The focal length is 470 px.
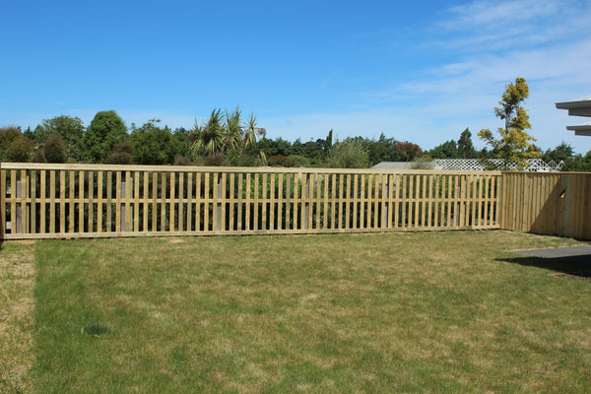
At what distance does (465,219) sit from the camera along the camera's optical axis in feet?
40.6

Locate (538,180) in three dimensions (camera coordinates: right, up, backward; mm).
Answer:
(6075, 407, -11844)

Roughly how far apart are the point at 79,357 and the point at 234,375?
1.22 m

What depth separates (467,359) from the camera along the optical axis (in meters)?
3.73

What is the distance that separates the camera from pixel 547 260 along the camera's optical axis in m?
8.14

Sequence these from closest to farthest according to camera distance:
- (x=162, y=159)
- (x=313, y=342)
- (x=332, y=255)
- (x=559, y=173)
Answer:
(x=313, y=342) → (x=332, y=255) → (x=559, y=173) → (x=162, y=159)

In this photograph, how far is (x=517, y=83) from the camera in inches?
857

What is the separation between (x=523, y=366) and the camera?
11.8 feet

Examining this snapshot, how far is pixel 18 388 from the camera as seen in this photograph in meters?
3.04

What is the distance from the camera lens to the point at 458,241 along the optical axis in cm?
1011

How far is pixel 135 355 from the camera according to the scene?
3654mm

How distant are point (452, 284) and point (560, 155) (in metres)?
37.0

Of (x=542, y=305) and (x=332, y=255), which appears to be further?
(x=332, y=255)

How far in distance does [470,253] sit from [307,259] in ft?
10.3

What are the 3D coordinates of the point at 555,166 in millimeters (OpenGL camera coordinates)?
(17152, 1985, -31281)

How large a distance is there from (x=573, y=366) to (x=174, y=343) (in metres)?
3.13

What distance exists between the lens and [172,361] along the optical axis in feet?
11.7

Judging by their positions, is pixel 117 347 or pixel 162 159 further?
pixel 162 159

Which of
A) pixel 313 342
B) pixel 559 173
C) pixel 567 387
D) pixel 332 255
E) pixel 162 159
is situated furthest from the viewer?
pixel 162 159

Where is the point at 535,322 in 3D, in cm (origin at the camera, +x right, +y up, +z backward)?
(238, -124, -469)

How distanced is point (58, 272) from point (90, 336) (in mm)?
2721

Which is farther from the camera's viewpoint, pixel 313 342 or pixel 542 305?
pixel 542 305

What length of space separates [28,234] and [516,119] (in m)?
20.8
